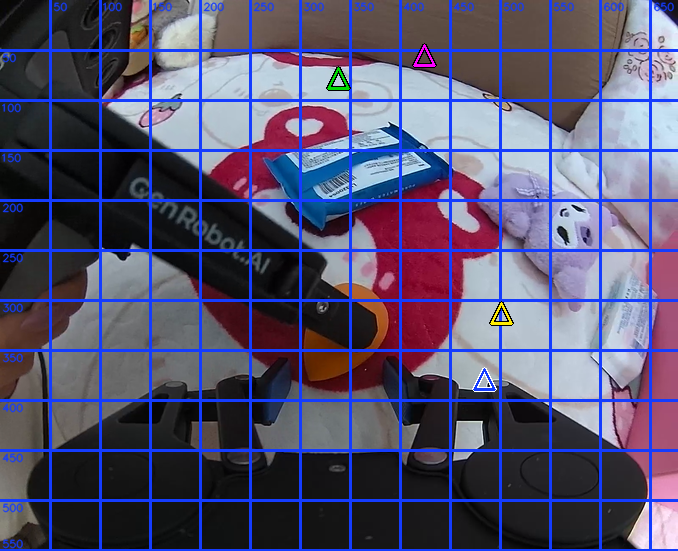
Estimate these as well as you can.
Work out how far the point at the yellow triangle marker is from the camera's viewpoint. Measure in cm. 16.1 cm
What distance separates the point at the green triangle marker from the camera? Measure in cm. 29.3 cm
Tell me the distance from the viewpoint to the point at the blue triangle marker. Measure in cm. 14.6 cm
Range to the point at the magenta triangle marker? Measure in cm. 27.7 cm
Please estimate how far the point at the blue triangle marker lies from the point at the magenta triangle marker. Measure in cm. 34.3 cm
